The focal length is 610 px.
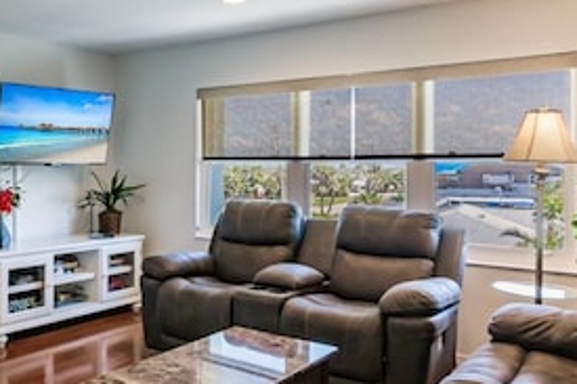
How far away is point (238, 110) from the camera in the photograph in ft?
16.8

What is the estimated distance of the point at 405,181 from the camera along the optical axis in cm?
447

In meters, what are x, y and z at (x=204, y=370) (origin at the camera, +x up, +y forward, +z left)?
(-0.69, 2.39, 0.34)

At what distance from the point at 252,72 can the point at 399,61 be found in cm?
123

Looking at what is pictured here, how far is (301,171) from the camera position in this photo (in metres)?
4.89

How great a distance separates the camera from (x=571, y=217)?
3.96m

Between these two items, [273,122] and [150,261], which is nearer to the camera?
[150,261]

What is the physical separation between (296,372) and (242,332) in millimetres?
604

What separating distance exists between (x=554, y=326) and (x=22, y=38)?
4.32 m

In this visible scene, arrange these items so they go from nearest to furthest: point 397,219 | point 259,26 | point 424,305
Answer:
point 424,305, point 397,219, point 259,26

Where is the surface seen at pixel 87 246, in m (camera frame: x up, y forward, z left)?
(-0.43, 4.75, 1.63)

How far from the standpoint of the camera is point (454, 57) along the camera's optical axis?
416 centimetres

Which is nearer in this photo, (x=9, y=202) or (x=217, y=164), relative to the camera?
(x=9, y=202)

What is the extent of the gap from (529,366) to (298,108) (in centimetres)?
278

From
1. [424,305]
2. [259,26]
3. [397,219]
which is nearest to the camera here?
[424,305]

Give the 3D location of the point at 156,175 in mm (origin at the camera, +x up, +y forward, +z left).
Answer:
(160, 5486, 1233)

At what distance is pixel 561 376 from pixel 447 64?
2321mm

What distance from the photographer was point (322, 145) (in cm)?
476

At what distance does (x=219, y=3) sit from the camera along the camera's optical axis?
397 cm

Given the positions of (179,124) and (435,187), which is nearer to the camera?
(435,187)

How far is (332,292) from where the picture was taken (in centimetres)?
388

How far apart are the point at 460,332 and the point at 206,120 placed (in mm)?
2602

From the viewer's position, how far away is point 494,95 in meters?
4.11
